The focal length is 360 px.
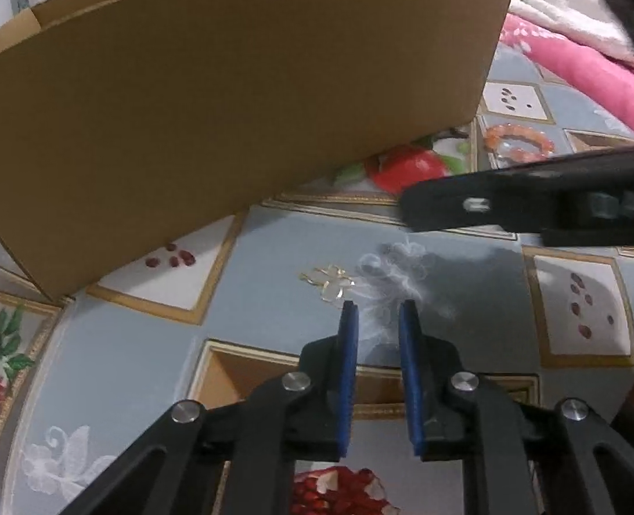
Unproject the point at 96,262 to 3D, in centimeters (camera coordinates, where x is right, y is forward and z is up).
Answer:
(-10.2, 14.2, -0.4)

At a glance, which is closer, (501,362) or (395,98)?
(501,362)

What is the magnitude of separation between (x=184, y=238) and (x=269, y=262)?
45mm

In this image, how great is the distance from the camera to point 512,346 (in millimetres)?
128

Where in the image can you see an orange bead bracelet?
(518, 140)

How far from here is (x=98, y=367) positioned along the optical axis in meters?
0.124

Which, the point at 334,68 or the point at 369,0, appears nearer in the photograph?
the point at 369,0

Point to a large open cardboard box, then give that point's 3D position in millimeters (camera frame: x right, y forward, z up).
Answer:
[198, 98], at (-45, 117, 56)

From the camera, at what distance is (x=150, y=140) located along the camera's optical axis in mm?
118

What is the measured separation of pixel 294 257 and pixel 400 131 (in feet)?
0.334

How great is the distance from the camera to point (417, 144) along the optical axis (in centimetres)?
21.1

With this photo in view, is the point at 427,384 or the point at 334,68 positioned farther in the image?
the point at 334,68

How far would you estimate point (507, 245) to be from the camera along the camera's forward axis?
0.525 ft

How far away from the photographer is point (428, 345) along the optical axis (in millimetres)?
94

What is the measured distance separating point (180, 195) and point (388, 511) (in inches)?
5.73

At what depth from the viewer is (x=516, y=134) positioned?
0.706 feet

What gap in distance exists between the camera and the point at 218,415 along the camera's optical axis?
7.7 cm

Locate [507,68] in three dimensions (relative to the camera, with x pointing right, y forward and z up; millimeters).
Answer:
(187, 284, 190)

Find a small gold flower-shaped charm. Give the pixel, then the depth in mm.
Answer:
(328, 281), 150 mm

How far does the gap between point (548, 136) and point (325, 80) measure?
7.72 inches
